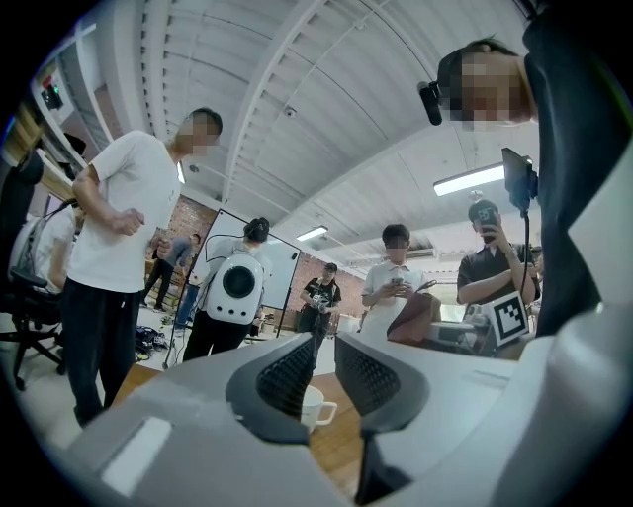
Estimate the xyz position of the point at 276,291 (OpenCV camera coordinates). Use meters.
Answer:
(-0.597, 0.448, 1.871)

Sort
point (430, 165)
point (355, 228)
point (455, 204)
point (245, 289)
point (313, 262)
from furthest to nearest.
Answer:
point (313, 262) > point (355, 228) > point (455, 204) > point (430, 165) > point (245, 289)

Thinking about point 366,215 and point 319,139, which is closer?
point 319,139

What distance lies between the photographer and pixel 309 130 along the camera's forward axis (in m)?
1.548

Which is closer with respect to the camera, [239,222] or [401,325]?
[401,325]

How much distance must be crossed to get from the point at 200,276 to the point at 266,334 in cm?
235.9

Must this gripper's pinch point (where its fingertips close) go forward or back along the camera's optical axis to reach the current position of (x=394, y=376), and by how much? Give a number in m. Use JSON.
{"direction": "back", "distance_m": 0.056}

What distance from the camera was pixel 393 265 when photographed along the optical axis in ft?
3.512

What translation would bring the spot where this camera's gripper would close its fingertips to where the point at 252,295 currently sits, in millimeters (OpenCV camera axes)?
(-424, 176, 722)

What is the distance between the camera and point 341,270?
17.931ft

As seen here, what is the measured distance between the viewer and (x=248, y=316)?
2.728ft

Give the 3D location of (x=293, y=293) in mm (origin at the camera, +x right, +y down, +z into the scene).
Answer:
(-855, 1073, 4287)

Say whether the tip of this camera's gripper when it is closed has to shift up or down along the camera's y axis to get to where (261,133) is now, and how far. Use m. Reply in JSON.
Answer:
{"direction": "up", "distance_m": 1.811}

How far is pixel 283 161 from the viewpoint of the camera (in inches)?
83.46

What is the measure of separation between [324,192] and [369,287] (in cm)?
181.5

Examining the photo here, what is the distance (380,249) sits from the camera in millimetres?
3970

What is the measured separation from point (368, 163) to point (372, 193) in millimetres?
752

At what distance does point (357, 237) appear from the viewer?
12.015 ft

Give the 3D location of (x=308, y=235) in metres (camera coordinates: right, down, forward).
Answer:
(-0.331, -0.518, 3.453)

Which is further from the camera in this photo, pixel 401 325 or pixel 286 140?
pixel 286 140

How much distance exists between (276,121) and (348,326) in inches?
216.18

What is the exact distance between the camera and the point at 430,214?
2326 mm

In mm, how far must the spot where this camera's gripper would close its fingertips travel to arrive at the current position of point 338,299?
2129

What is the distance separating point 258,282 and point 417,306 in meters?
0.853

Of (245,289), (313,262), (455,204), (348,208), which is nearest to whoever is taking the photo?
(245,289)

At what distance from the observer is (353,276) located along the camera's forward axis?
577.0 cm

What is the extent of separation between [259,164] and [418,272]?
9.196 feet
